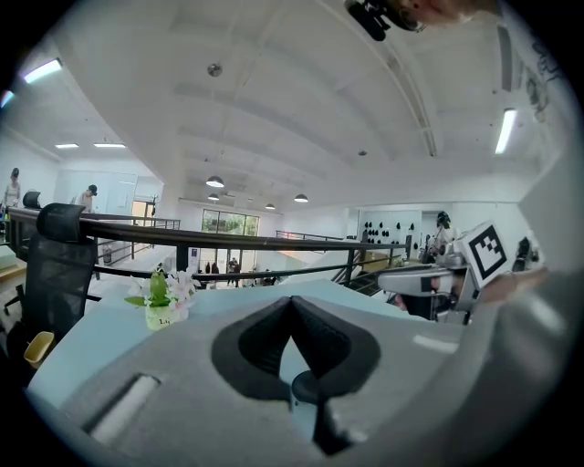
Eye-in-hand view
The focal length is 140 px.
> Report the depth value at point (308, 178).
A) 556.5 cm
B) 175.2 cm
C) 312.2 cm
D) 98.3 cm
A
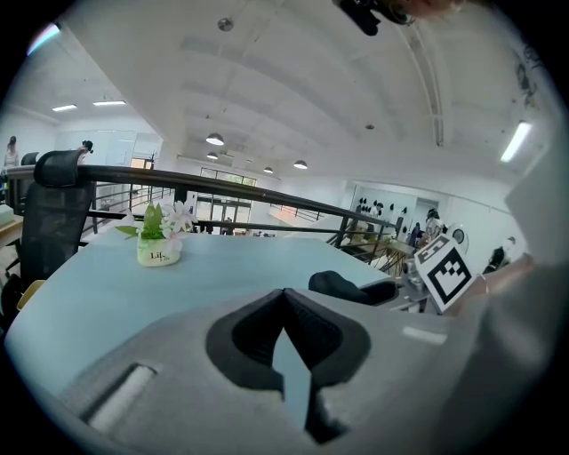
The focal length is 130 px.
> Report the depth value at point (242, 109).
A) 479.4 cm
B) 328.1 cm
B
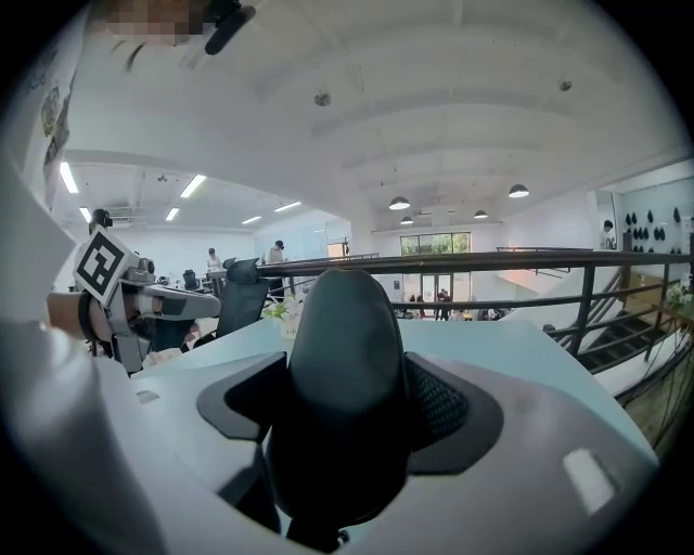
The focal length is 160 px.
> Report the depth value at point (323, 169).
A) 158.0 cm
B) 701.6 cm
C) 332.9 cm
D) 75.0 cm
C
